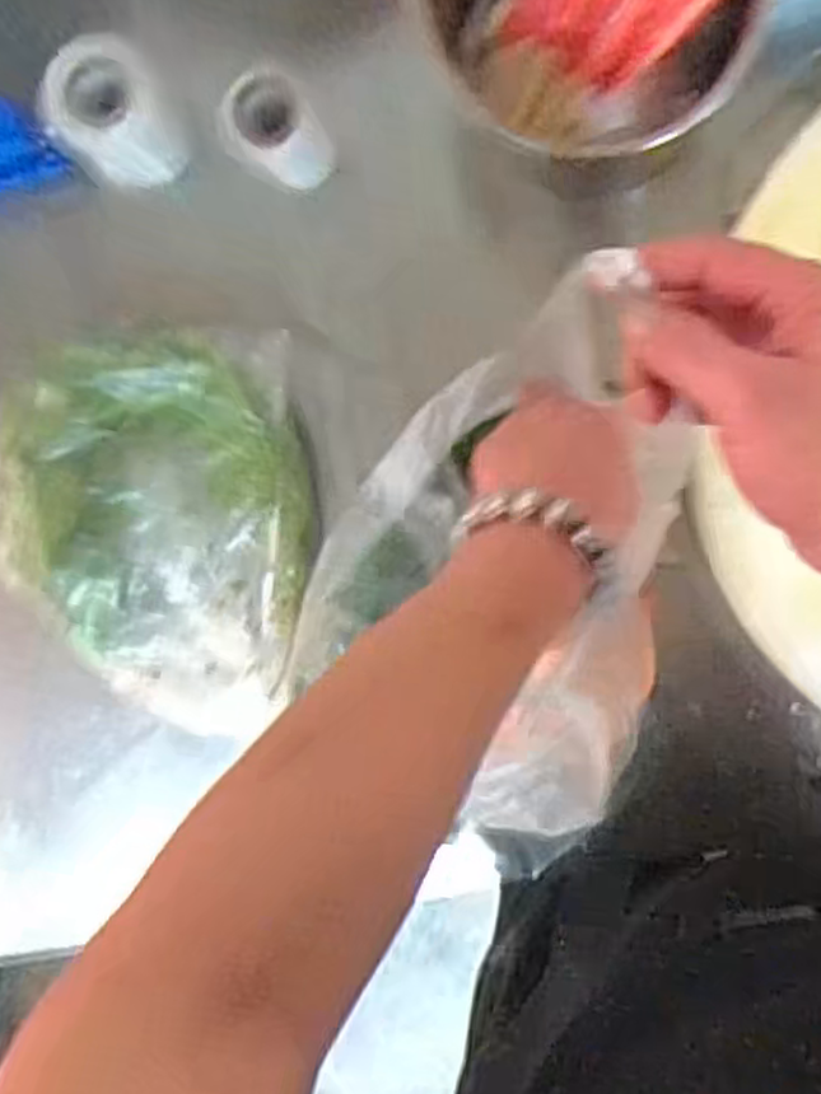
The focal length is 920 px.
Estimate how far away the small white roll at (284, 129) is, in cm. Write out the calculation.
Endpoints: (237, 77), (312, 190)
Real size ≈ 8.1 cm
Size in pixels = sqrt((312 - 237)^2 + (190 - 77)^2) = 136 px
Depth = focal length * real size / size in pixels = 920 * 8.1 / 136 = 54.8 cm
